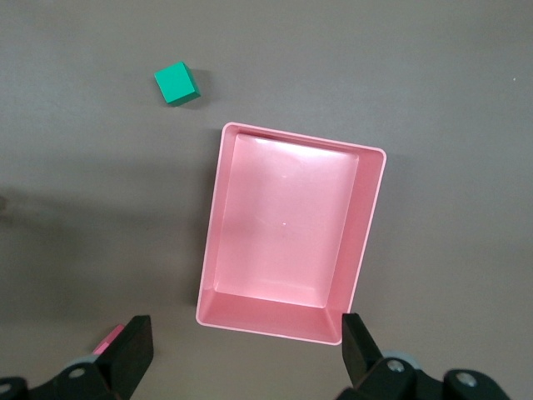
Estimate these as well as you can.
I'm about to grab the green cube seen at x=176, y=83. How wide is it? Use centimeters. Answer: The estimated width of the green cube seen at x=176, y=83 is 5.6 cm.
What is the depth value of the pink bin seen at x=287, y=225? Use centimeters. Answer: The camera sees the pink bin seen at x=287, y=225 at a depth of 58.7 cm.
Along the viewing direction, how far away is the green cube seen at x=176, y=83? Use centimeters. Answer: The distance from the camera to the green cube seen at x=176, y=83 is 49.6 cm.
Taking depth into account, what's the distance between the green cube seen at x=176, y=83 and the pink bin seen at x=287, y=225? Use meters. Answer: Measured in 3D, the distance from the green cube seen at x=176, y=83 to the pink bin seen at x=287, y=225 is 0.301 m.
